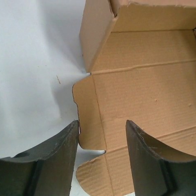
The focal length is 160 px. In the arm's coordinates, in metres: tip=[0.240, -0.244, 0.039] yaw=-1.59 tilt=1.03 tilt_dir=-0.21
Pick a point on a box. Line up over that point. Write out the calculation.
Box: pixel (151, 90)
Going straight down, the gripper lands at: (93, 121)
Offset right in the image ≈ 0.075 m
Offset up in the image ≈ 0.039 m
Image right, in the arm's axes = (cos(yaw), sin(yaw)) = (cos(-1.59), sin(-1.59)) = (-0.019, -1.000)
Image up, in the arm's axes = (-sin(yaw), cos(yaw)) = (1.000, -0.019)
Move = offset right · image right + offset up · image up = 0.075 · (-0.019, -1.000) + 0.039 · (1.000, -0.019) = (0.038, -0.076) m
Goal = tip + move = (0.240, -0.244) + (0.038, -0.076) = (0.278, -0.320) m
Distance to move = √(0.038² + (-0.076)²) = 0.085 m
Lined up to begin with (within 0.02 m)? 0.085 ≥ 0.02, so no
